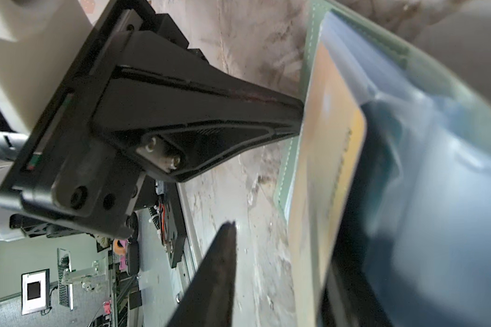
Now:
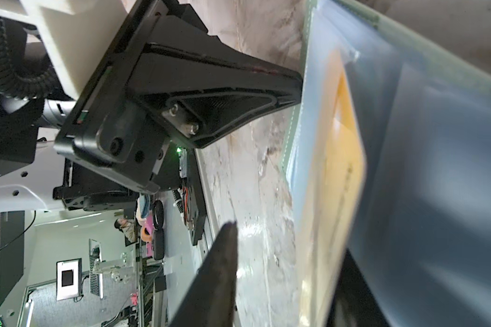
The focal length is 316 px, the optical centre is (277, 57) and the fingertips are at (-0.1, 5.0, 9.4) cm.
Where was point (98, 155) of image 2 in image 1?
[55, 210]
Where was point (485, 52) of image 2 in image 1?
out of view
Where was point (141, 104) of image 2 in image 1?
[110, 141]
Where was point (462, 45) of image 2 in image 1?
out of view
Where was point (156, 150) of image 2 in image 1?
[129, 189]
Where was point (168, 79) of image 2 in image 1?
[144, 111]
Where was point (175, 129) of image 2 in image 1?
[152, 164]
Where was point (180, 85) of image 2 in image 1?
[159, 119]
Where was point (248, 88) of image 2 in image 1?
[241, 121]
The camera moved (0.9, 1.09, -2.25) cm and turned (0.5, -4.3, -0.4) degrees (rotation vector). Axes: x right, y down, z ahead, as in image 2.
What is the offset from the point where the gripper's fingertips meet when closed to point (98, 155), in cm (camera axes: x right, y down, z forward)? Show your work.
Match in image 1: (55, 210)
Lens distortion: small
With the camera's turn undone = (55, 210) rotated by (-0.5, 4.3, 0.4) degrees = (87, 205)
Parallax in y = 205 - 155 = 50 px
Pixels from centre = 205 - 57 = 148 px
Depth = (focal length * move down - pixels from centre * move ahead) / parallax = (316 * 1.09 - 148 * (-2.25)) / 50 = (344.44 - (-333)) / 50 = 677.44 / 50 = 13.5 cm
Right of the camera: about -7.7 cm
Down from the camera: about 3.9 cm
Offset = (right, down, depth) - fingertips = (-7.7, 3.9, 13.5) - (-0.1, 5.0, 9.4) = (-7.6, -1.1, 4.1) cm
Between the fingers? no
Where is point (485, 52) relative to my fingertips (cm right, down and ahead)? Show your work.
Match in image 1: out of view, so can't triangulate
Depth by eye: about 8.2 cm
Right of the camera = (x - centre x) * depth / focal length = (485 - 277) * 8.2 / 316 = 5.4 cm
Down from the camera = (y - centre y) * depth / focal length = (52 - 57) * 8.2 / 316 = -0.1 cm
Offset = (right, down, depth) - fingertips = (5.4, -0.1, 8.2) - (-0.1, 5.0, 9.4) = (5.5, -5.1, -1.2) cm
Between the fingers? no
